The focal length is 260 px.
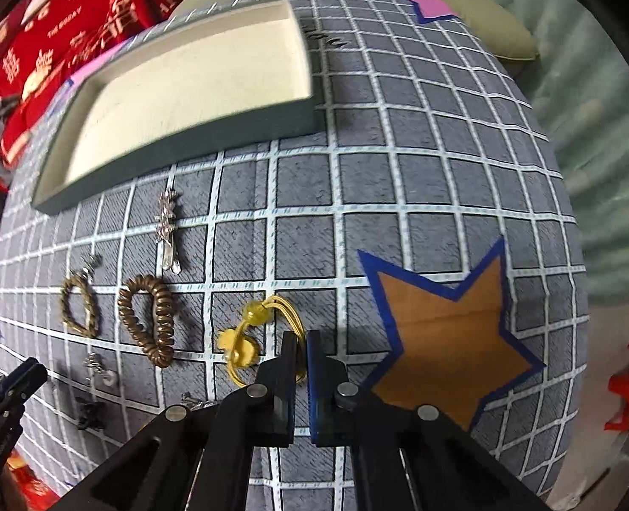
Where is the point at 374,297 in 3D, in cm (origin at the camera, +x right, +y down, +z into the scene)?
(3.3, 2.3, 14.0)

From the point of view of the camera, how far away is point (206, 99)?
179 mm

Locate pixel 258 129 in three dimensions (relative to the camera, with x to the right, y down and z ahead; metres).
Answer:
(-0.035, -0.082, 0.152)

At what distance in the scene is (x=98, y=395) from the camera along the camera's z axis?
131mm

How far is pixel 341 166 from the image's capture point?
15.9cm

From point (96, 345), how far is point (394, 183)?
0.806ft

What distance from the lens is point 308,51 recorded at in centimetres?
19.1

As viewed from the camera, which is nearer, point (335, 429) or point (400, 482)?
point (400, 482)

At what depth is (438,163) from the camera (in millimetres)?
158

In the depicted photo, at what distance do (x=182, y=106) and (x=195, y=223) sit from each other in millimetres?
119

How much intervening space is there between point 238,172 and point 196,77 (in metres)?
0.136

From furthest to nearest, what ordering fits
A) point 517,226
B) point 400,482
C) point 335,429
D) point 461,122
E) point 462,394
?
point 461,122, point 517,226, point 462,394, point 335,429, point 400,482

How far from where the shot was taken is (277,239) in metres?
0.150

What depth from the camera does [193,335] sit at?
0.457ft

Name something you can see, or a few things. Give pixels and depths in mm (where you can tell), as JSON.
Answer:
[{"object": "silver hair clip", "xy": [167, 229], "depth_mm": 148}, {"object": "brown star", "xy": [450, 332], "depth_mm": 133}, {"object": "yellow hair tie", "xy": [254, 335]}, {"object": "small black clip", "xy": [89, 415]}]

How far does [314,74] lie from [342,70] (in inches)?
0.97

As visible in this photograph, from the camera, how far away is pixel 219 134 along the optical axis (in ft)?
0.488

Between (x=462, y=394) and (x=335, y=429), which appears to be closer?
(x=335, y=429)
